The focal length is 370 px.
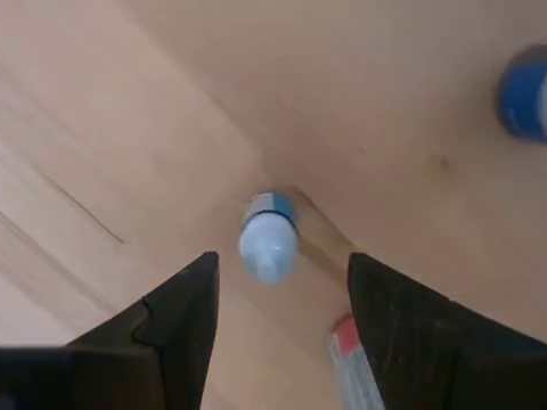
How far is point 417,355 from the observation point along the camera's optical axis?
0.07 m

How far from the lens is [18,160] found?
0.446ft

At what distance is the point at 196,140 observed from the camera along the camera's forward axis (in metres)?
0.14

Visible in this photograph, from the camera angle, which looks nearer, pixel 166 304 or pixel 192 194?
pixel 166 304

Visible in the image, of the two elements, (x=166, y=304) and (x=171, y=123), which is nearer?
(x=166, y=304)

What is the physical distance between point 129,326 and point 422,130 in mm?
117

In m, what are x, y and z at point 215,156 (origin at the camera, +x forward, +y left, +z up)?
(0.136, 0.021, 0.018)

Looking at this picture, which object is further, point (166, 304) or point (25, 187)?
point (25, 187)

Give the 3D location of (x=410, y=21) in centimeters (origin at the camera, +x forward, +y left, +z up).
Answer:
(12.3, -4.5, 6.1)

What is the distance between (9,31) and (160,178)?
7.1cm

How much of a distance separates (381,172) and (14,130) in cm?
13.8

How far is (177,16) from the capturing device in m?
0.12

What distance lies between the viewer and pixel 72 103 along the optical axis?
5.11 inches

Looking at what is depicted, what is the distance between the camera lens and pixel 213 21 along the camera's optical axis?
12.2 centimetres

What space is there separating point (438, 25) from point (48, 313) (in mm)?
190

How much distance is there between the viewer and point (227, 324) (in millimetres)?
159

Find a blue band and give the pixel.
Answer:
[522,100]

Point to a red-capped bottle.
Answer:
(352, 347)

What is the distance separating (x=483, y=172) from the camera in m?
0.14
